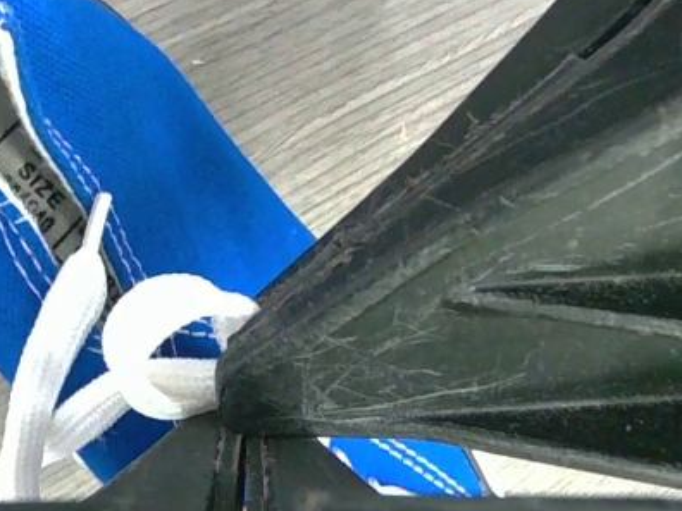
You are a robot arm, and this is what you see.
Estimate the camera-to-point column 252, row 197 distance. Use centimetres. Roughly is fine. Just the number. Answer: 17
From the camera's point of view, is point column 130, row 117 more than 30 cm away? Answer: No.
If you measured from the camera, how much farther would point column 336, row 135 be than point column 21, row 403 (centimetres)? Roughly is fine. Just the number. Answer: 10
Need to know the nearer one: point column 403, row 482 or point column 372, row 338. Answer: point column 372, row 338
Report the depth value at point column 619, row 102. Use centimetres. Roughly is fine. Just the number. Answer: 8
